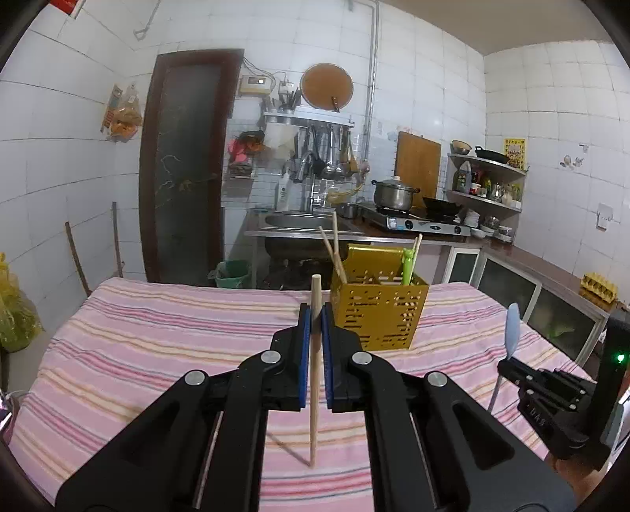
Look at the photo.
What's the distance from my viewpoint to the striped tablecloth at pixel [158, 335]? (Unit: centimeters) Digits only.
33.2
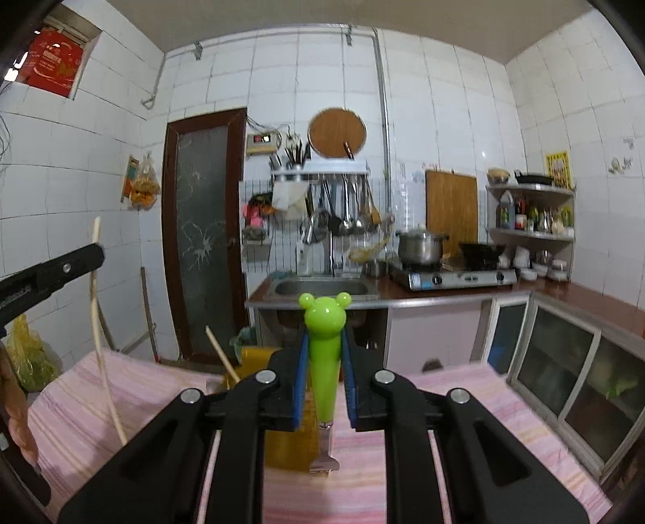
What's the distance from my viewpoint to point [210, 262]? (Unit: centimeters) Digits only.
159.3
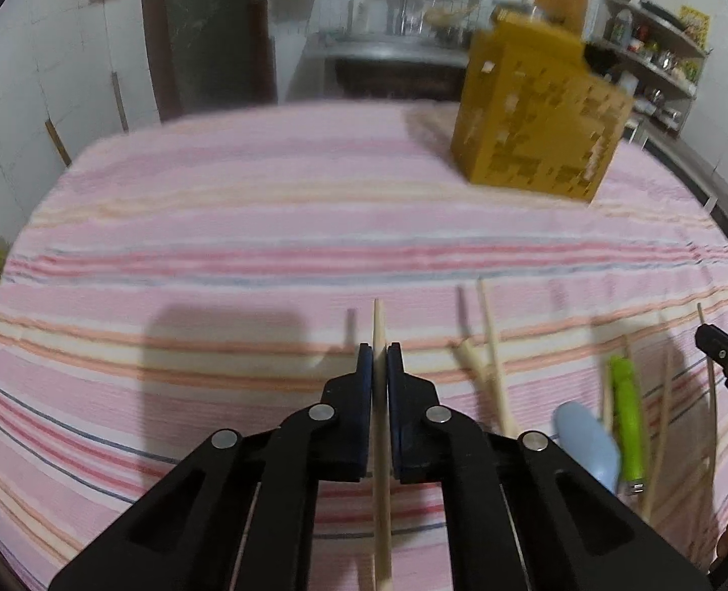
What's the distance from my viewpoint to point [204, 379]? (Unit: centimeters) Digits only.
13.9
